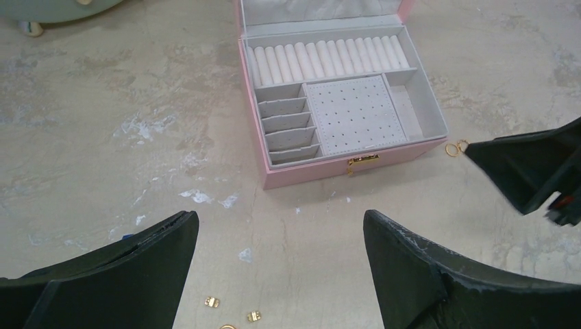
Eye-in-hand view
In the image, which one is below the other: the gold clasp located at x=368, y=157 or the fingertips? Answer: the fingertips
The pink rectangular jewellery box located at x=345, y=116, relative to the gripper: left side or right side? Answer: right
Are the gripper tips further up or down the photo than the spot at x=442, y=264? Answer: up
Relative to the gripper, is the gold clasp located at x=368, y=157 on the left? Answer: nope
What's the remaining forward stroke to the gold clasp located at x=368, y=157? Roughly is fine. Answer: about 157 millimetres
